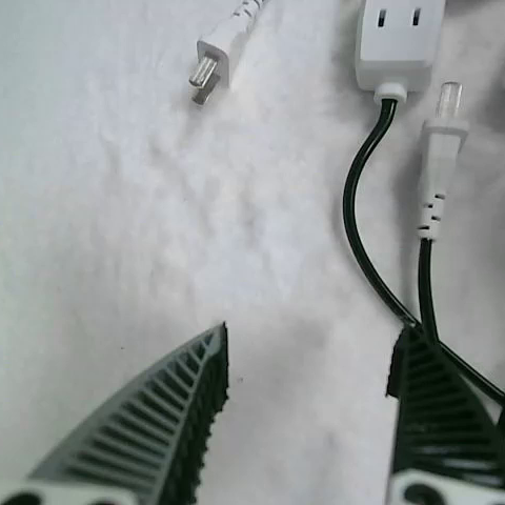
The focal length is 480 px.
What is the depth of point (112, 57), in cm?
19.4
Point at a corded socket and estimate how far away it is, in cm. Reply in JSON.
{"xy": [401, 26], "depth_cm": 14.8}
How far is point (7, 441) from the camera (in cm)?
16.8
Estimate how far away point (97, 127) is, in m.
0.188
